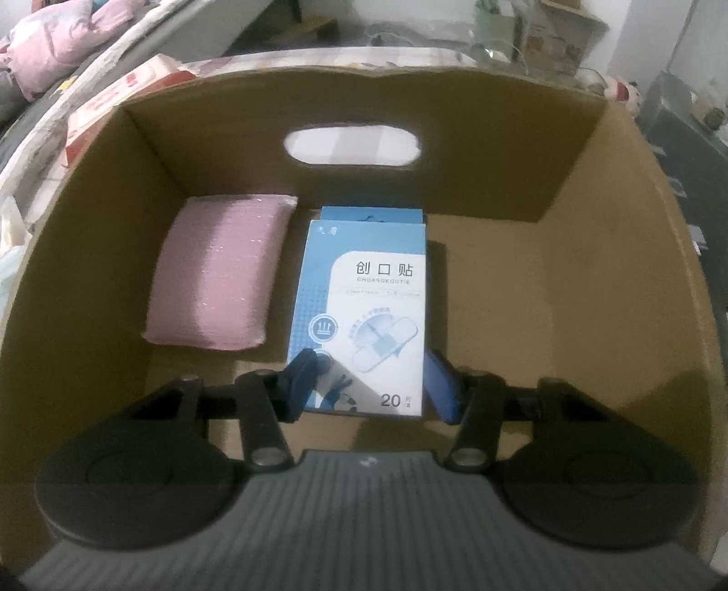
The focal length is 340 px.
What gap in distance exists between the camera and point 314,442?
0.480ft

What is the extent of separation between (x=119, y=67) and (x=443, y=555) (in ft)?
2.342

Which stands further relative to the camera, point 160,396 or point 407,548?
point 160,396

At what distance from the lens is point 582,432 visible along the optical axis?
2.31 inches

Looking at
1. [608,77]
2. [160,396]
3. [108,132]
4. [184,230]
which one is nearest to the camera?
[160,396]

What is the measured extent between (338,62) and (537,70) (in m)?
1.245

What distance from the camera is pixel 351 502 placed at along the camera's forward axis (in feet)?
0.155

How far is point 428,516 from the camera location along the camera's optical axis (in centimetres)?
4.4

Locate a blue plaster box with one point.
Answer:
(369, 314)

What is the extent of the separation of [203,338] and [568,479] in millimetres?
166

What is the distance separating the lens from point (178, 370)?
6.52 inches

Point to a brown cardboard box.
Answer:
(592, 255)

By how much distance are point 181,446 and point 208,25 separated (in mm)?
1007

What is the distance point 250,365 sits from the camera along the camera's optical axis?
0.167m

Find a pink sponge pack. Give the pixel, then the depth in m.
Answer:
(219, 273), 0.170 m

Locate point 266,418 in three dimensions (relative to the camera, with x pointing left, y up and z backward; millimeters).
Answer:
(23, -31, -68)

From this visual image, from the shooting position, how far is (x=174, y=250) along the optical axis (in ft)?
0.587

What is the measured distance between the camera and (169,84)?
0.917ft

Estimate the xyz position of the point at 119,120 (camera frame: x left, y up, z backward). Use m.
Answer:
(0.132, 0.083, -0.127)

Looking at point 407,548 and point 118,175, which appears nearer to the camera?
point 407,548
